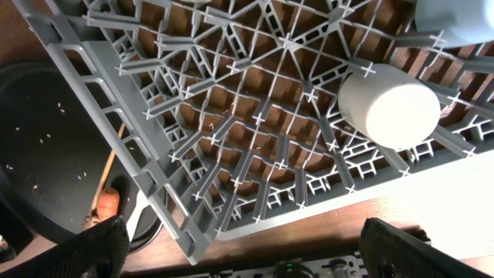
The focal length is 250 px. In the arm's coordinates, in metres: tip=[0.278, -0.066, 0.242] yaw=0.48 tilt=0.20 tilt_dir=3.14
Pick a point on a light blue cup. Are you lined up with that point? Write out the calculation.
Light blue cup: pixel (459, 18)
Where the gripper would land: (278, 105)
Error right in the image ≈ 0.141 m
Error up in the image ≈ 0.090 m
Image right, in the arm's axes = (cos(yaw), sin(yaw)) = (cos(0.48), sin(0.48)) = (0.887, 0.462)
Image up, in the arm's axes = (-sin(yaw), cos(yaw)) = (-0.462, 0.887)
Move = error right * image right + error up * image up = 0.141 * (0.887, 0.462) + 0.090 * (-0.462, 0.887) = (0.083, 0.145) m
New position = tip + move = (0.278, -0.066) + (0.083, 0.145) = (0.361, 0.079) m
Distance to move = sqrt(0.083^2 + 0.145^2) = 0.167 m
Lined up (within 0.02 m)? 0.167 >= 0.02, so no
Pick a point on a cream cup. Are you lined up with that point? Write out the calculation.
Cream cup: pixel (390, 104)
Where the gripper would land: (278, 105)
Error right in the image ≈ 0.095 m
Error up in the image ≈ 0.024 m
Image right, in the arm's axes = (cos(yaw), sin(yaw)) = (cos(0.48), sin(0.48)) = (0.887, 0.462)
Image up, in the arm's axes = (-sin(yaw), cos(yaw)) = (-0.462, 0.887)
Move = error right * image right + error up * image up = 0.095 * (0.887, 0.462) + 0.024 * (-0.462, 0.887) = (0.073, 0.065) m
New position = tip + move = (0.278, -0.066) + (0.073, 0.065) = (0.351, -0.001) m
Distance to move = sqrt(0.073^2 + 0.065^2) = 0.098 m
Lined up (within 0.02 m)? 0.098 >= 0.02, so no
